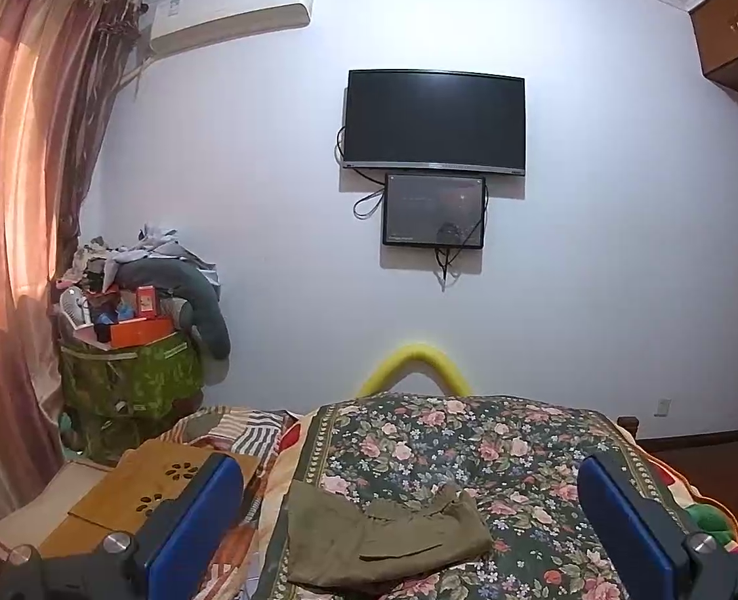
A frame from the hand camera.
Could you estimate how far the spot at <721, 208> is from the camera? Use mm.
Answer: about 1424 millimetres
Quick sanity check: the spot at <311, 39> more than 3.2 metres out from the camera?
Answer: no
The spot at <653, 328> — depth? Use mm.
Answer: about 1551 millimetres
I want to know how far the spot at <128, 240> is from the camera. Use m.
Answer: about 1.770 metres
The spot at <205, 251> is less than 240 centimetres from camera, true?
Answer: yes
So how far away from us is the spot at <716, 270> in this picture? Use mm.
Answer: about 1469 millimetres
